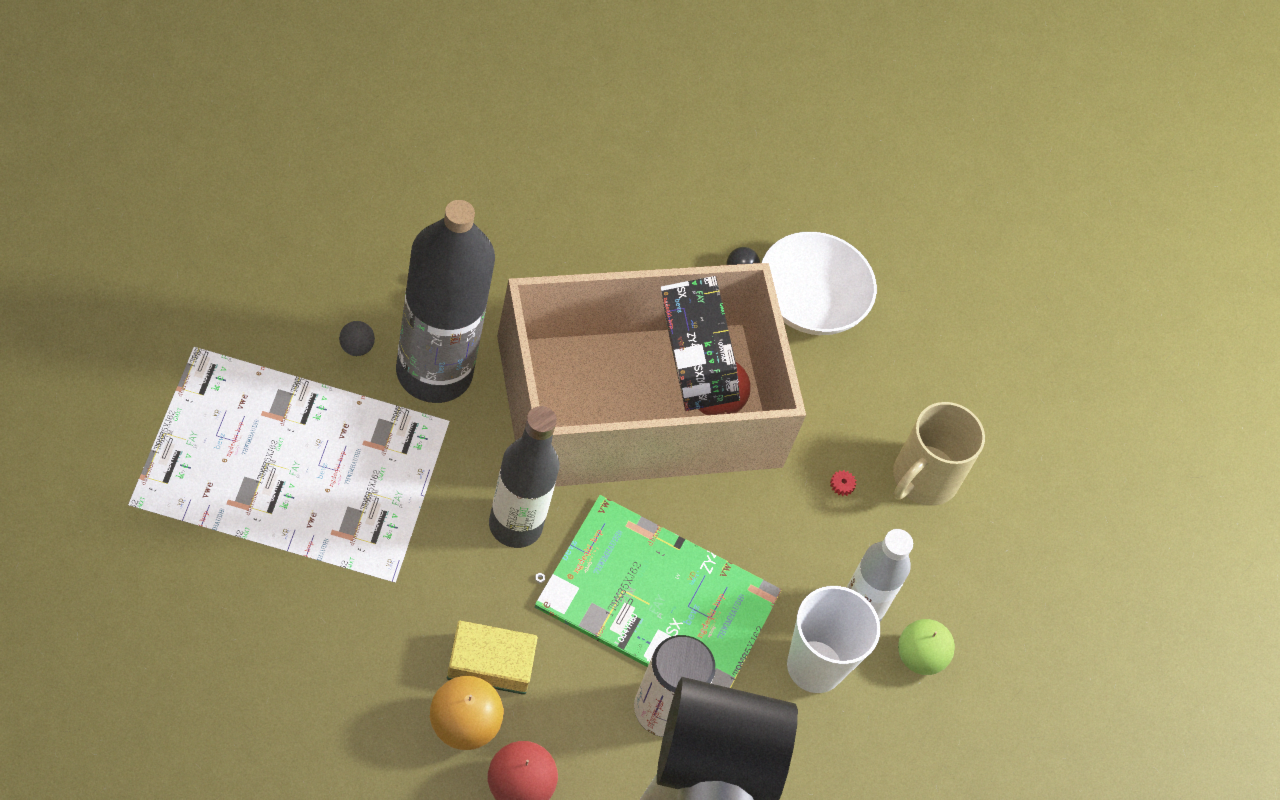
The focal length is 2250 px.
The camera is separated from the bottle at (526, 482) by 2.33m.
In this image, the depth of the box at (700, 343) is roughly 2.46m.
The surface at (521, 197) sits 2.69m from the camera.
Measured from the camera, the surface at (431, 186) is 2.68m away.
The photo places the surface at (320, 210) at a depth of 2.64m.
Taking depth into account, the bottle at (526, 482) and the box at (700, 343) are 0.27m apart.
